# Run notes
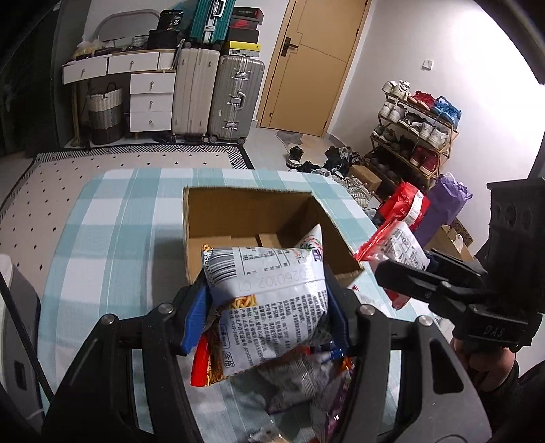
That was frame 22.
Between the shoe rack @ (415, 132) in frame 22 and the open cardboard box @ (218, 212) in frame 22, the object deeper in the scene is the shoe rack.
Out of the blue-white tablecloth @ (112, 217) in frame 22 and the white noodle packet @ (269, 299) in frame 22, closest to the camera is the white noodle packet.
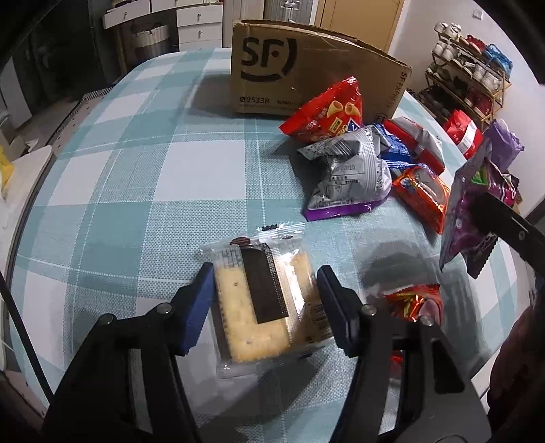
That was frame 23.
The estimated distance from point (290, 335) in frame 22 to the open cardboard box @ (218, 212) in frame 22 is 24.8 centimetres.
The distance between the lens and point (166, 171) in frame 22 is 45.1 centimetres.
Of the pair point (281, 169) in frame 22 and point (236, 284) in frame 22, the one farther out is point (281, 169) in frame 22.
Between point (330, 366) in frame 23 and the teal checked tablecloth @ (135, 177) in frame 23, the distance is 21.0 centimetres.
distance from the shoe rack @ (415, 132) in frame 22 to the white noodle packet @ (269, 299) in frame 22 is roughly 163.3 centimetres
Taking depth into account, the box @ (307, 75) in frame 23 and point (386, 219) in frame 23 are 15.9 centimetres apart.
